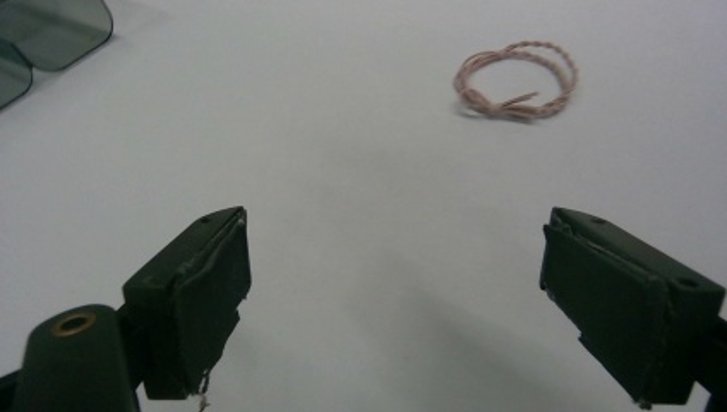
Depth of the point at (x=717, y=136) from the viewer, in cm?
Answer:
Approx. 17.2 cm.
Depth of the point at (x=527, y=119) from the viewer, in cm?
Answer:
Approx. 18.6 cm.
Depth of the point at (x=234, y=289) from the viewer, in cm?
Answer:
Approx. 8.6 cm.
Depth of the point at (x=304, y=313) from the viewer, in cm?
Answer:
Approx. 13.8 cm.
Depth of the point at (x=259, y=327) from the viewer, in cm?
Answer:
Approx. 13.6 cm.
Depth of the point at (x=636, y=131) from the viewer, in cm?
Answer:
Approx. 17.7 cm.
